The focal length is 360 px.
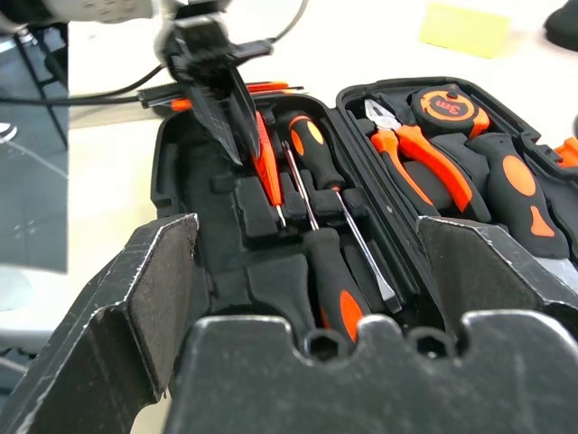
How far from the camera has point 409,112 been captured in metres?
0.308

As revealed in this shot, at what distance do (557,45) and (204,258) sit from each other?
54.1 cm

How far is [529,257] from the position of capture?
6.6 centimetres

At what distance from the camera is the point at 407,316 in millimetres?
194

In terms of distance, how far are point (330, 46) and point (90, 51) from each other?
0.296m

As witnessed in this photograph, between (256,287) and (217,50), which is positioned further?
(217,50)

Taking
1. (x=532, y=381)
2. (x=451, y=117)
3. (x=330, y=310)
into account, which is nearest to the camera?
(x=532, y=381)

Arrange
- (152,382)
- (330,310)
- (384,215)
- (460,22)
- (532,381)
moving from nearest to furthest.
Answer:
1. (532,381)
2. (152,382)
3. (330,310)
4. (384,215)
5. (460,22)

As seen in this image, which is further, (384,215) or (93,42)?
(93,42)

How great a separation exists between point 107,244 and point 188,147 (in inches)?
3.81

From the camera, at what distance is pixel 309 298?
0.630ft

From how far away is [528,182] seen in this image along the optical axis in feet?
0.793

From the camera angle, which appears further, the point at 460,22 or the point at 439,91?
the point at 460,22

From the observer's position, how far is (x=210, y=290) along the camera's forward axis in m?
0.197

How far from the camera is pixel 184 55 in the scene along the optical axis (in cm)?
25.2

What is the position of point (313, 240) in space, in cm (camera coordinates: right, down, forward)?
(1.7, 1.5, 21.3)

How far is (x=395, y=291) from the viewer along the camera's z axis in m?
0.201

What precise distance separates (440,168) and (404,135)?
42mm

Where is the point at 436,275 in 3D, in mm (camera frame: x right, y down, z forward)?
(39, 16, 93)

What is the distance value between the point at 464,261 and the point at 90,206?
0.861 feet

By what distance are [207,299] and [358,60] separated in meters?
0.357

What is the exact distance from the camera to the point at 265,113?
0.306 metres

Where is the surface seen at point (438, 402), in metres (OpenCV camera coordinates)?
(0.017, 0.021, 0.040)
